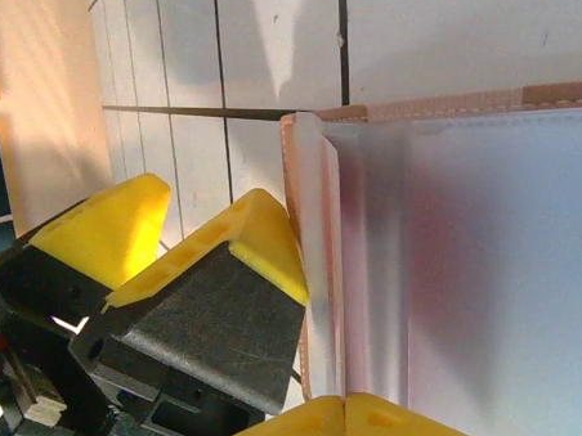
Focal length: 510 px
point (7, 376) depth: 0.17 meters
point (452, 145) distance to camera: 0.10 meters
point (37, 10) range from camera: 0.62 meters
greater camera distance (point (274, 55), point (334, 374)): point (274, 55)
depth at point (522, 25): 0.08 meters
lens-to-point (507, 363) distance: 0.09 meters
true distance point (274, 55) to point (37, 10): 0.56 meters
